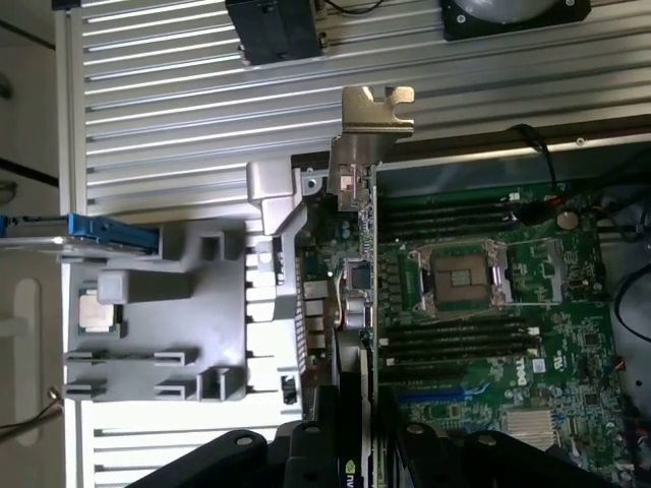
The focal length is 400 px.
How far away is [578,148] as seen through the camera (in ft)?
0.895

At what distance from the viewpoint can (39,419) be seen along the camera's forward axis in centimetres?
60.9

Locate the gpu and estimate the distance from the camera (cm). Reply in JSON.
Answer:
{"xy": [359, 304], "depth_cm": 15.3}

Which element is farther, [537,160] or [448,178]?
[448,178]

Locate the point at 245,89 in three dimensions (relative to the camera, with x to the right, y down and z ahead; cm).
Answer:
(-9.6, -19.4, 48.6)

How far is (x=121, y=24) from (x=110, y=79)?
7.6 centimetres

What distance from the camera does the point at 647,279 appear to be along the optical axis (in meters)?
0.406

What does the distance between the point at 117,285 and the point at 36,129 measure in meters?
1.548

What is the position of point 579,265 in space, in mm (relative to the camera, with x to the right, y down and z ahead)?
(259, 17, 403)

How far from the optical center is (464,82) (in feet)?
1.501

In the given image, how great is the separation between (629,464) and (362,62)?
0.506 meters

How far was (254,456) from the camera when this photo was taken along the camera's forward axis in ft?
0.318

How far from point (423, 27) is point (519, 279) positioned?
311 mm

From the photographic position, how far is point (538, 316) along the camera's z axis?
0.404 metres

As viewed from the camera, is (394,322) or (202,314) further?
(202,314)

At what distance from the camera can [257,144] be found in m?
0.479

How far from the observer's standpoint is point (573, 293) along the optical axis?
40.1 cm

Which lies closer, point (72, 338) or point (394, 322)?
point (394, 322)
